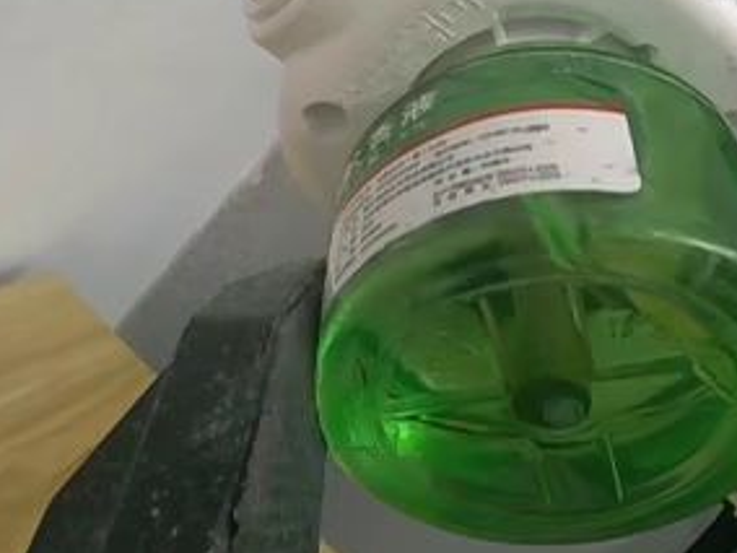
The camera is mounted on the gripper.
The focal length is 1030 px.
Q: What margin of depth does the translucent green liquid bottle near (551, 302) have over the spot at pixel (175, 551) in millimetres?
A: 21 millimeters.
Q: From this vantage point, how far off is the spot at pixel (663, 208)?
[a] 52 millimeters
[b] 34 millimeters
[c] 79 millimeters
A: c
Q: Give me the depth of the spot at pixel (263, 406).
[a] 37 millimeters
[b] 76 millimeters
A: b
